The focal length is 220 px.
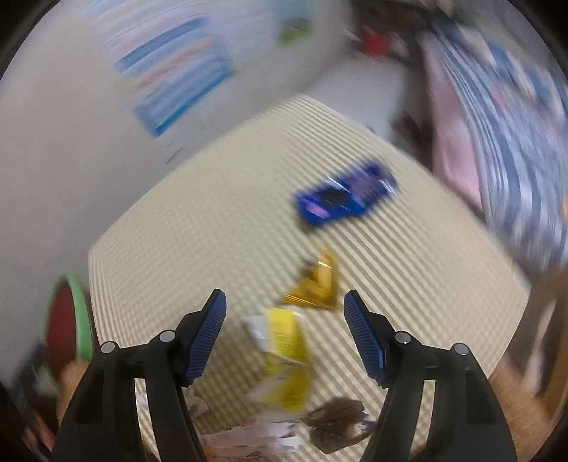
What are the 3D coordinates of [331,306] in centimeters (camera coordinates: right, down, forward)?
(4.6, 6.4, 20.2)

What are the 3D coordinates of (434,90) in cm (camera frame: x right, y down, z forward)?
(51.7, -51.7, 48.4)

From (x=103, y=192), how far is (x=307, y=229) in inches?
22.55

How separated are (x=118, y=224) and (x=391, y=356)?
0.44 m

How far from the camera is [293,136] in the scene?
1.106 ft

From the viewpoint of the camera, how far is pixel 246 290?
0.24m

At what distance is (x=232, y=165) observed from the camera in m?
0.33

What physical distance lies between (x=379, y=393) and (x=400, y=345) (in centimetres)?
16.3

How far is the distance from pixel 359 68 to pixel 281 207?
186.6cm

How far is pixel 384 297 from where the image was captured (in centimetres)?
21.3

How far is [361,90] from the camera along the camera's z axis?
117.7 centimetres

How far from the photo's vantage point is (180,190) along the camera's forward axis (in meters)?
0.33

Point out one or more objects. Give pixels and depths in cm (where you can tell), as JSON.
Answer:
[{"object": "blue wrapper", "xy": [344, 199], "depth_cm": 25.1}, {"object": "yellow wrapper", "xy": [288, 345], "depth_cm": 17.6}, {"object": "gold wrapper", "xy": [316, 284], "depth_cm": 19.3}, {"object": "bin", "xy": [82, 313]}]

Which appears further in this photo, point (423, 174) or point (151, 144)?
point (151, 144)

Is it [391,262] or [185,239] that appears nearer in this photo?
[391,262]

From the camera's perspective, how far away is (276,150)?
32.6 cm

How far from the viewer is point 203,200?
30.6 cm

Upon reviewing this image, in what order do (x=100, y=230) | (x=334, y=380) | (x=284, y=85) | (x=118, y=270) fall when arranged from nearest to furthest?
(x=334, y=380) < (x=118, y=270) < (x=100, y=230) < (x=284, y=85)
